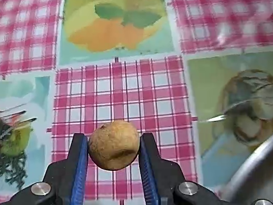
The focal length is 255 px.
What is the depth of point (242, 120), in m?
0.193
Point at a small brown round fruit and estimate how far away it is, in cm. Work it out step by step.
Position in the image: (113, 144)
Opposite edges: (114, 120), (114, 171)
Span in pixels = 171 - 120 = 51 px
Physical span ~ 2.4 cm
Depth = focal length * physical span / span in pixels = 255 * 2.4 / 51 = 12.0 cm
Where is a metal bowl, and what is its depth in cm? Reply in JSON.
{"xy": [269, 159], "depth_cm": 15.4}
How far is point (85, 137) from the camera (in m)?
0.117
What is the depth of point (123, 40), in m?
0.248
